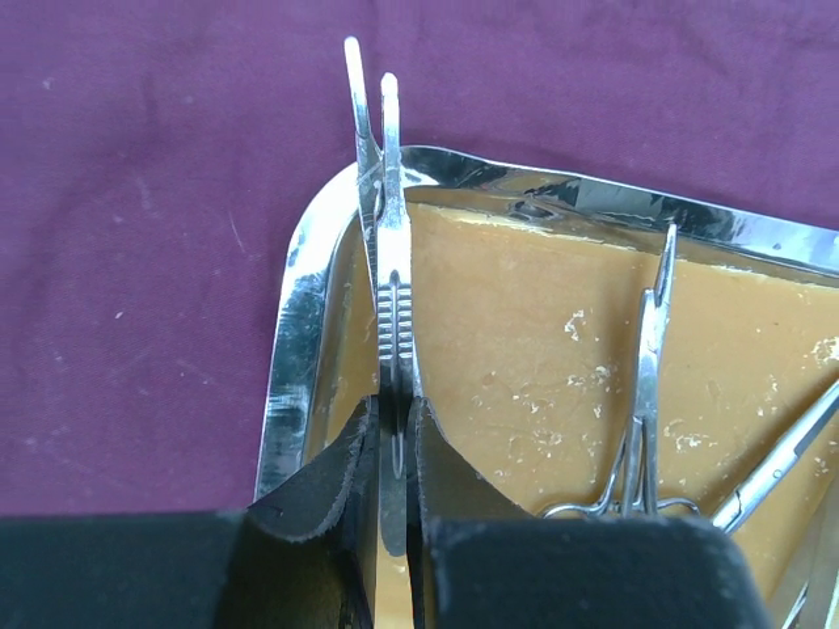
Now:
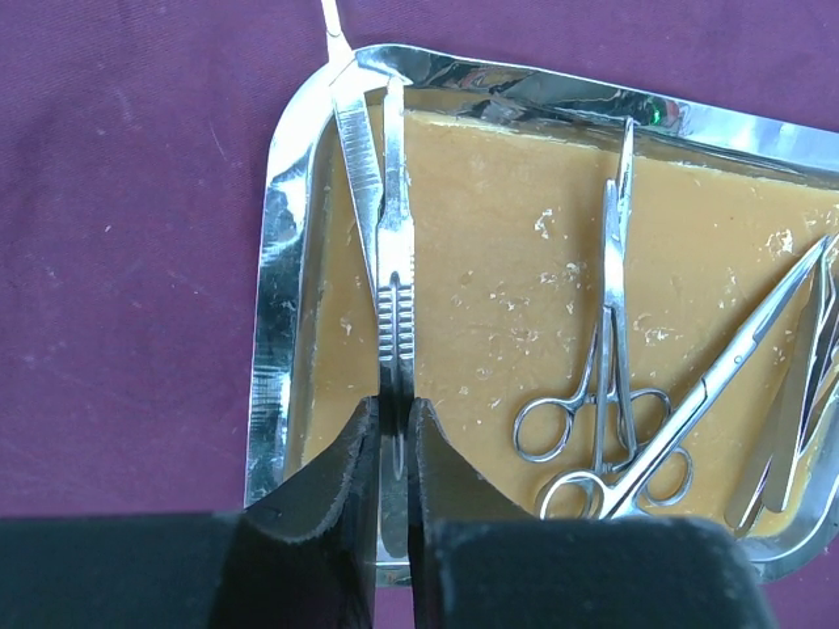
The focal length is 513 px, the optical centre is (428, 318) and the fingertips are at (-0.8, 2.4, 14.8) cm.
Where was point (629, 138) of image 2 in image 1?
[671, 242]
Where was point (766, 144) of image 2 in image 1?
[818, 254]
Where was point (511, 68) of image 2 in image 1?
[548, 173]
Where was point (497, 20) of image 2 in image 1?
[536, 115]
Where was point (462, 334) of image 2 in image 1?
[481, 435]
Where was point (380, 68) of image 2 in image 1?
[410, 172]
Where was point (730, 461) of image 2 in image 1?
[764, 576]
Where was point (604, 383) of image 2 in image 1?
[630, 491]
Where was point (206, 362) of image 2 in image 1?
[212, 452]
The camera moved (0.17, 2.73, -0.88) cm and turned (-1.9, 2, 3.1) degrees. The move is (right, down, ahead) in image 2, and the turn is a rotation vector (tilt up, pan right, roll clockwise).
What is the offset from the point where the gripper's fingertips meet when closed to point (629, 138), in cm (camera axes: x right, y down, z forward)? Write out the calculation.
Same point in image 1: (671, 242)
Lens distortion: small
Without the rotation = (671, 242) rotated by (1.9, -2, -3.1) degrees = (646, 213)
Parallax in y = 213 - 138 = 75 px
Pixels from centre = 213 - 318 = -105 px
Depth = (focal length * move down - pixels from centre * move ahead) / parallax = (513 * 2.73 - (-105) * (-0.88)) / 75 = (1400.49 - 92.4) / 75 = 1308.09 / 75 = 17.4 cm
Right of the camera: about 7.0 cm
Down from the camera: about -6.2 cm
From the fingertips = (right, down, depth) - fingertips = (7.0, -6.2, 17.4) - (-0.8, 2.4, 14.8) = (7.8, -8.6, 2.6) cm
Between the fingers? no
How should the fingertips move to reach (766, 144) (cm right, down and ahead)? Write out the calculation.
Same point in image 1: (818, 254)
Lens distortion: small
Without the rotation = (818, 254) rotated by (1.9, -2, -3.1) degrees = (788, 218)
Parallax in y = 218 - 144 = 74 px
Pixels from centre = 218 - 318 = -100 px
Depth = (focal length * move down - pixels from centre * move ahead) / parallax = (513 * 2.73 - (-100) * (-0.88)) / 74 = (1400.49 - 88) / 74 = 1312.49 / 74 = 17.7 cm
Right of the camera: about 11.9 cm
Down from the camera: about -6.1 cm
From the fingertips = (right, down, depth) - fingertips = (11.9, -6.1, 17.7) - (-0.8, 2.4, 14.8) = (12.7, -8.5, 2.9) cm
Between the fingers? no
